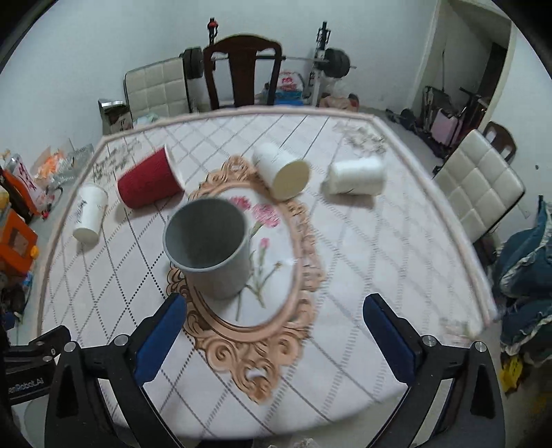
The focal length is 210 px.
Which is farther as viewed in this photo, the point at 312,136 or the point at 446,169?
the point at 446,169

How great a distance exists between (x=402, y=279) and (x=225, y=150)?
16.07 inches

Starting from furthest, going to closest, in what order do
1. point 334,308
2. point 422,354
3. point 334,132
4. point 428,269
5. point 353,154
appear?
1. point 334,132
2. point 353,154
3. point 428,269
4. point 334,308
5. point 422,354

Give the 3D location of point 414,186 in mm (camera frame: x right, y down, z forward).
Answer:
(319, -108, 400)

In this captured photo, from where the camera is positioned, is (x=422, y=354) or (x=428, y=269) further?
(x=428, y=269)

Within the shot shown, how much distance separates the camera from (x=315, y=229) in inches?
12.47

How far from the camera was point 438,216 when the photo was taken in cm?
35.8

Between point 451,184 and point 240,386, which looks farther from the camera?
point 451,184

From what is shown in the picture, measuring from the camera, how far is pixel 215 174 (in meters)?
0.372

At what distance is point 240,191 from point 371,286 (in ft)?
0.837

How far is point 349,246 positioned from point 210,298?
0.208m

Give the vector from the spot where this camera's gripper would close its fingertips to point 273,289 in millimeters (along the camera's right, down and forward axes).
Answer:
(-2, 34, 133)

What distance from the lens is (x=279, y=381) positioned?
7.87 inches

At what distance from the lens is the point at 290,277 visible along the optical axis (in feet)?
0.897

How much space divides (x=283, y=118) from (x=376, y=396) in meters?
0.619

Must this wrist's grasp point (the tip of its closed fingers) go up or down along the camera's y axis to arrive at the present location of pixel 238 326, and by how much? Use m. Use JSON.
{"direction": "down", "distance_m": 0.073}

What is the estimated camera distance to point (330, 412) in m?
0.178

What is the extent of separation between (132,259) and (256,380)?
242mm

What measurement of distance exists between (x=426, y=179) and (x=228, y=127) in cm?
51.3

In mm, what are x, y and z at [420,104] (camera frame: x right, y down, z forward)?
(2036, -1820, 2034)

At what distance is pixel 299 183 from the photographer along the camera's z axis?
332 mm

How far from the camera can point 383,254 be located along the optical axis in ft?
0.981

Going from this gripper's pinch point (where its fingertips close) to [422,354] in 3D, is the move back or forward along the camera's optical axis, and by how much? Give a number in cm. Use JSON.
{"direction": "back", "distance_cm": 7.0}

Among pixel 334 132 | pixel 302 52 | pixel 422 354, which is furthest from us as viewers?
pixel 302 52

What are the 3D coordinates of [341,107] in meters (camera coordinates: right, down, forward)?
(0.638, -1.214, 1.712)

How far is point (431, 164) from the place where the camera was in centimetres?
178.0

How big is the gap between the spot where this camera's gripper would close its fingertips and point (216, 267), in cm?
6.8
